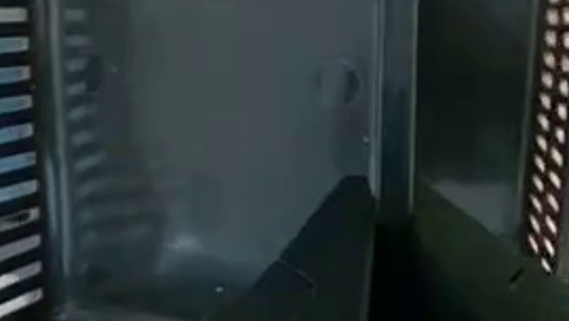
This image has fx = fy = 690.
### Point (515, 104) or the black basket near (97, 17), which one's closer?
The black basket near (97, 17)

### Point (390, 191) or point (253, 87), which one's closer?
Point (390, 191)

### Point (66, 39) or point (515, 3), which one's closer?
Point (66, 39)

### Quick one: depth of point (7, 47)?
Approximately 6.7 inches

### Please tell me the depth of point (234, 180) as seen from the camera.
Approximately 6.7 inches

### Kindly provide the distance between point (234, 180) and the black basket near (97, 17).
Approximately 2.1 inches

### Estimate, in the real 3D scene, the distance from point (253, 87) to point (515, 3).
Approximately 4.4 inches

